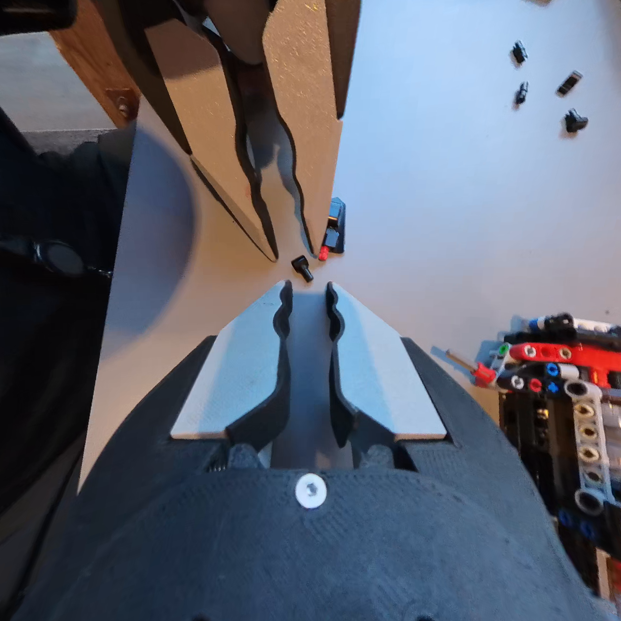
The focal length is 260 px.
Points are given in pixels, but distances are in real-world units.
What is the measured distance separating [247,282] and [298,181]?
0.063 meters

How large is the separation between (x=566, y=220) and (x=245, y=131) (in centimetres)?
20.3

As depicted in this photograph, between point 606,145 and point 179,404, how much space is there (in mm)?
300

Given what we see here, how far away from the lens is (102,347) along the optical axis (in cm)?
14.6

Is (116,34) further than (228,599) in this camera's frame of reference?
Yes

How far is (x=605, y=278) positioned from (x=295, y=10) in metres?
0.214

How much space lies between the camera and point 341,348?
9.1 cm

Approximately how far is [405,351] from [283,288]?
0.062 metres

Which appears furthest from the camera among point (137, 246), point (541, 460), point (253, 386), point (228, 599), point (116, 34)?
point (137, 246)

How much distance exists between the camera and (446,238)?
16.5 centimetres

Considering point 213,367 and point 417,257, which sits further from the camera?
point 417,257

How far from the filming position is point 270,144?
0.180 m

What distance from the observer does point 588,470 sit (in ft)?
0.340

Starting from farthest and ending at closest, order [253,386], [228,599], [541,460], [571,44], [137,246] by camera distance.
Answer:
[571,44], [137,246], [541,460], [253,386], [228,599]

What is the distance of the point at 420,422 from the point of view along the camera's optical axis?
2.63 inches

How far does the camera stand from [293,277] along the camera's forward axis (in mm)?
157

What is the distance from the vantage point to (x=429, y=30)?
0.678 ft

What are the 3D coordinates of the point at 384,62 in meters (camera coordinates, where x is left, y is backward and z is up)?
(-0.056, -0.198, 0.188)

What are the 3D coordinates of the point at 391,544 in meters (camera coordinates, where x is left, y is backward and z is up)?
(-0.013, -0.043, -0.039)

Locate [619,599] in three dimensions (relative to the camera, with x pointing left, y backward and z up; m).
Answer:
(-0.096, -0.082, -0.090)

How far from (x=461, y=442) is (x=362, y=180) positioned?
0.162 metres

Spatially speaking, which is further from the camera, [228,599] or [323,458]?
[323,458]

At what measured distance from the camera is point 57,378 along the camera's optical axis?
187mm
